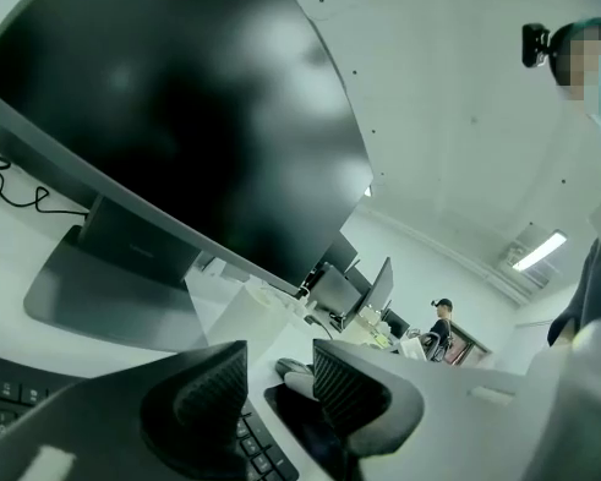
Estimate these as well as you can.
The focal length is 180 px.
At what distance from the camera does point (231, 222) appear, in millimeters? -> 210
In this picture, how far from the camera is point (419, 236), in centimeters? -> 377.4
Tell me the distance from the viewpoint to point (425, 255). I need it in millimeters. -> 3551
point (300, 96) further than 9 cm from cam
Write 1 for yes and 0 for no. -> 1
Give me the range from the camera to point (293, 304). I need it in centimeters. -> 61.4
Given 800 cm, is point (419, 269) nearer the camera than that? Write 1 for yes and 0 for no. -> 1
